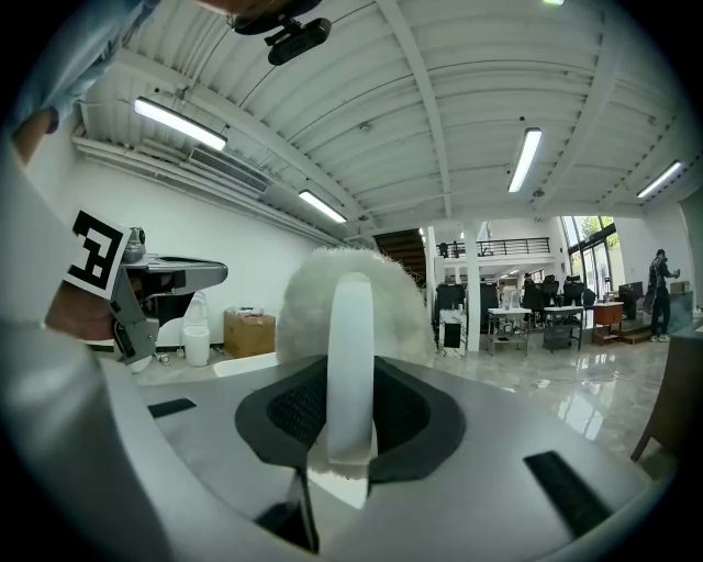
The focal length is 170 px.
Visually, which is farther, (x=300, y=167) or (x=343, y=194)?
(x=343, y=194)

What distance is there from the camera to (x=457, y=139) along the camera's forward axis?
1.482 m

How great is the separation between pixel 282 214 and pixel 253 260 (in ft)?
3.554

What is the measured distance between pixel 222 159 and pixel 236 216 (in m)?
1.190

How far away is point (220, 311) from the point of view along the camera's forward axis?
2.388m

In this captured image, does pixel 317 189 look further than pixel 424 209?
No

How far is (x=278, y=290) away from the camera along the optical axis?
11.238ft

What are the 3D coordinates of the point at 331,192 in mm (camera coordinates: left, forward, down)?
(381, 2594, -1407)

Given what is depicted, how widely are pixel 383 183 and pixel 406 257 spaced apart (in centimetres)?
255.6

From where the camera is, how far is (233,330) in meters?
2.183

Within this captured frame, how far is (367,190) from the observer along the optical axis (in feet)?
9.177

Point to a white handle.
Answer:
[349, 363]

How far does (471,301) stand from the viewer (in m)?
2.733

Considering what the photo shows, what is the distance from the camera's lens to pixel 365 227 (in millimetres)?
4277

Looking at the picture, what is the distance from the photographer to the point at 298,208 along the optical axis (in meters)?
3.375

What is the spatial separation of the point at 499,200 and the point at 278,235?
183.66 inches

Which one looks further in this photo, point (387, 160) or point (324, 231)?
point (324, 231)

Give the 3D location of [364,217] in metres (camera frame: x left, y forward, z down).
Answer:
(-0.195, 3.087, -1.131)
